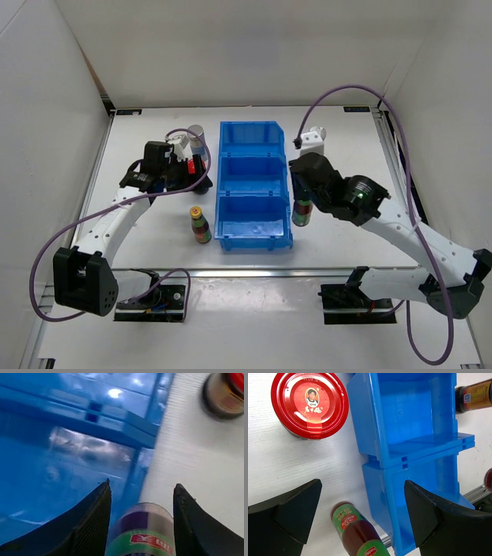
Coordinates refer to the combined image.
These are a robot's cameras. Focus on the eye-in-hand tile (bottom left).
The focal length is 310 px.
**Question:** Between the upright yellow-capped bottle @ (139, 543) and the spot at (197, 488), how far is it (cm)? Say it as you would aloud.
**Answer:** Twenty-nine centimetres.

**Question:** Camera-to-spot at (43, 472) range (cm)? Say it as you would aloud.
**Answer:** Forty-one centimetres.

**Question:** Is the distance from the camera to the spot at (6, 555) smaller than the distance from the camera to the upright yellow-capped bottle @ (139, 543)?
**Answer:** Yes.

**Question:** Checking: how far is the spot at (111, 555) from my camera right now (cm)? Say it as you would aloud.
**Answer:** Twelve centimetres.

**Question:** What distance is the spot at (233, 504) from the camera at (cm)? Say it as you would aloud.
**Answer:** Forty centimetres.

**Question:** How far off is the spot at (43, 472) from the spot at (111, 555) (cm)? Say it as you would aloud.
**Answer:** Thirty centimetres.

